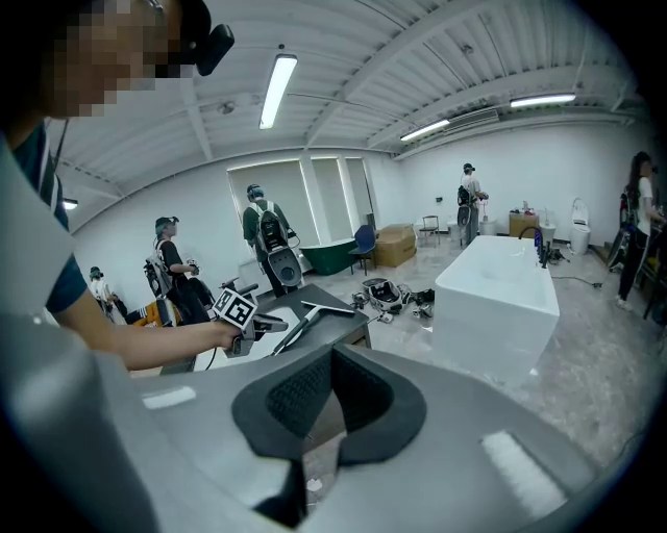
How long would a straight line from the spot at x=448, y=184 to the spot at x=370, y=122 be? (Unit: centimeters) 269 cm
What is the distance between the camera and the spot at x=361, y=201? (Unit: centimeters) 420 cm
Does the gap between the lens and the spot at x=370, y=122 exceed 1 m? yes
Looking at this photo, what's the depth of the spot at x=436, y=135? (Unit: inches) 119 in
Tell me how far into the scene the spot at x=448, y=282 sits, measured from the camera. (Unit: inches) 34 in
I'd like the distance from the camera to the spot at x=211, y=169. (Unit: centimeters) 229 cm
